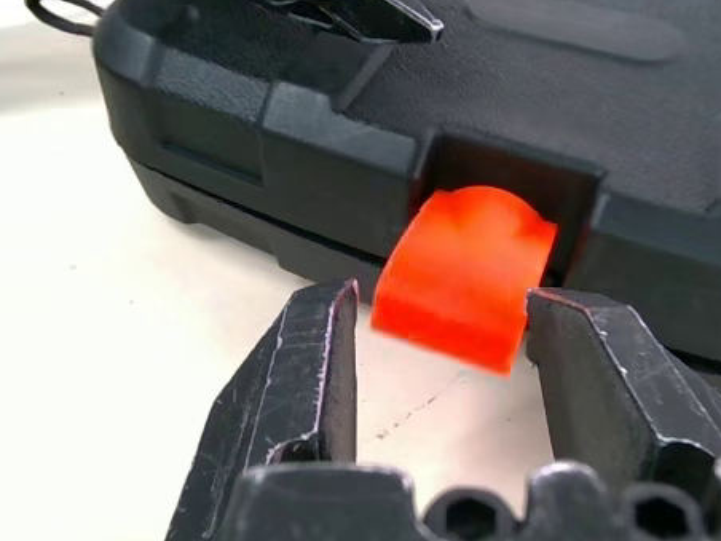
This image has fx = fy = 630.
- Tell me the distance between the camera and point [31, 449].
Options: 15.3 cm | 23.2 cm | 53.5 cm | 35.3 cm
- 15.3 cm
- Camera distance of point [256, 530]?
Options: 5.2 cm | 11.1 cm | 23.6 cm
- 5.2 cm
- If I'm looking through this camera, how far away is the latch @ [464, 273]?
Options: 45.9 cm | 5.8 cm | 23.0 cm | 11.6 cm
- 11.6 cm
- I need to know which of point [673, 428] and point [354, 217] is farther from the camera.
Options: point [354, 217] | point [673, 428]
- point [354, 217]
- Work out how far point [241, 307] is from the camera's viewpoint.
Options: 32.0 cm | 57.5 cm | 103.3 cm | 17.8 cm
- 17.8 cm
- How far away from the viewer does point [236, 454] sit?
Options: 6.4 cm | 4.1 cm
- 6.4 cm
- Give me the depth of point [624, 361].
Options: 64.8 cm | 31.2 cm | 7.2 cm | 15.0 cm
- 7.2 cm
